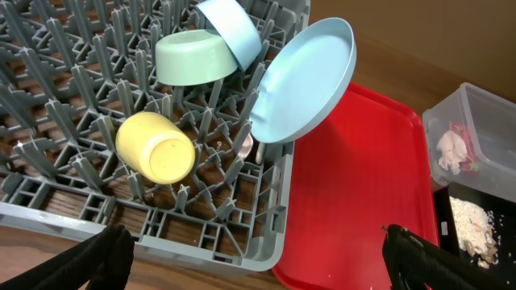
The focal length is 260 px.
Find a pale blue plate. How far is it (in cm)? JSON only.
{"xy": [307, 76], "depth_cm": 37.0}
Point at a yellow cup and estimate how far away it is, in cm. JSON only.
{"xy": [155, 147], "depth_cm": 25.4}
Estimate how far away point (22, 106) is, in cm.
31.8
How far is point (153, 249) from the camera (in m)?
0.24
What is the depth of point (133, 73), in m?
0.40
